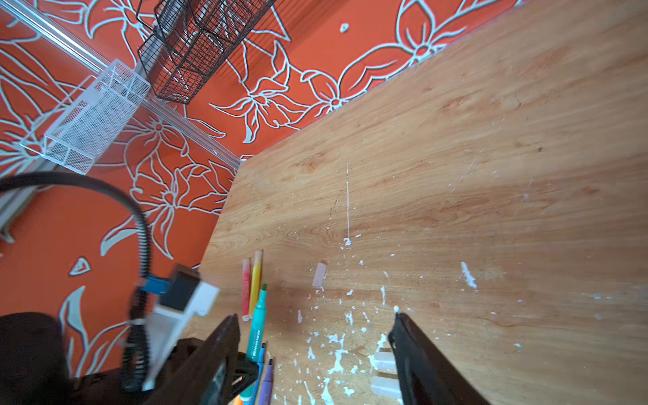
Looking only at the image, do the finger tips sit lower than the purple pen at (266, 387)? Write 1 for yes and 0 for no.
0
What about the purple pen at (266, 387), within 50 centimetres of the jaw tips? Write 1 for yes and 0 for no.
1
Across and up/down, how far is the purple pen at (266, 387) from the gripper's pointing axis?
7.3 centimetres to the left / 30.9 centimetres down
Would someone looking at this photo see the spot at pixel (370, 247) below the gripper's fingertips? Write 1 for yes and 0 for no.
0
